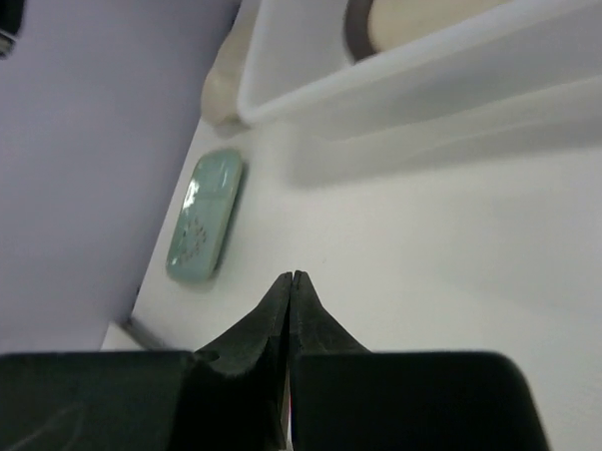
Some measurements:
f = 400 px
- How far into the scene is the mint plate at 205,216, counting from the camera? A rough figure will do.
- 0.62 m.
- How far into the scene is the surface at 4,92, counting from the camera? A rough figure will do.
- 0.63 m.
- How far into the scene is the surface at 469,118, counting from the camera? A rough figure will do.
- 0.36 m.
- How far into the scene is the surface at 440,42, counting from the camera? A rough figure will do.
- 0.26 m.
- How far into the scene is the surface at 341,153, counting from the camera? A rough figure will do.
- 0.47 m.
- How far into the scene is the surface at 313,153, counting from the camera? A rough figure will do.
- 0.50 m.
